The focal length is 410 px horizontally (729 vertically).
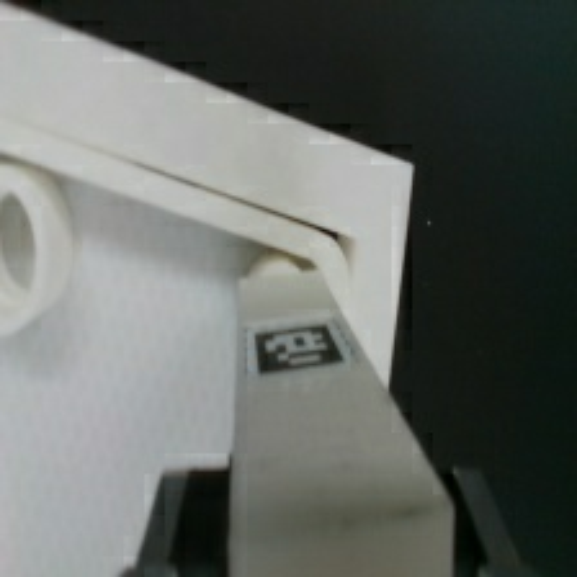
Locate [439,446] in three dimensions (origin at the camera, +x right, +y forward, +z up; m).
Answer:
(0.073, 0.204, -0.046)

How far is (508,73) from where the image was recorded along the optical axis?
0.194 metres

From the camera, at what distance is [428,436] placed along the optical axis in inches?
7.97

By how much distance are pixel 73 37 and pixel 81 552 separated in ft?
0.404

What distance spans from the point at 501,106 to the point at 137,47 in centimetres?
16.6

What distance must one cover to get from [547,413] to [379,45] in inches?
5.41

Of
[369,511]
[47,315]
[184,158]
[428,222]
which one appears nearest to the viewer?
[369,511]

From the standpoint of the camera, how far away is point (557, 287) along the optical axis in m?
0.206

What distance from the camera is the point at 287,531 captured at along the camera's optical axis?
63 millimetres

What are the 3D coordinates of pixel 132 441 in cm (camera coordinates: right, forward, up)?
(-7.1, 18.0, -3.9)

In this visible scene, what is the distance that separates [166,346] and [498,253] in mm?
160

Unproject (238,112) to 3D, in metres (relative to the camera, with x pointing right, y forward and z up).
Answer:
(-0.020, 0.151, 0.036)

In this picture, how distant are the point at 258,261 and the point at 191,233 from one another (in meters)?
0.030

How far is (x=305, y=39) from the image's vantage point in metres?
0.179

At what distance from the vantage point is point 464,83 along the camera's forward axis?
0.191 metres

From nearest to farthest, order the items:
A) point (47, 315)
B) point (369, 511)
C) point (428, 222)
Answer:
point (369, 511)
point (47, 315)
point (428, 222)

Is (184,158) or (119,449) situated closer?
(184,158)

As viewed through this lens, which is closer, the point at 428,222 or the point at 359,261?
the point at 359,261

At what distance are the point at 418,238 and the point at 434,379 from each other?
41 millimetres

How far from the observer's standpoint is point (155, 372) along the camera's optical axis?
0.179 meters

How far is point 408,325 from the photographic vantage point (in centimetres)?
19.6

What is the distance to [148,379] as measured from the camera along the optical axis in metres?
0.179
